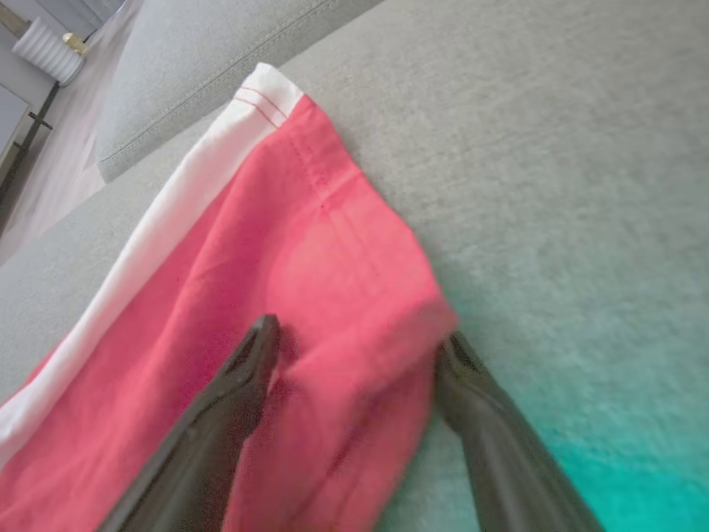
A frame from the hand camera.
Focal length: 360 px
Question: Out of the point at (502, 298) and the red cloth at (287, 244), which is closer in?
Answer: point at (502, 298)

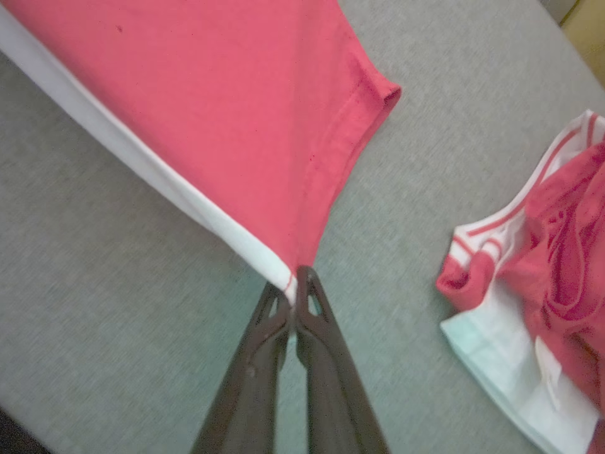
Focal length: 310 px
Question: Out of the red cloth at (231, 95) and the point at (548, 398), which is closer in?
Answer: red cloth at (231, 95)

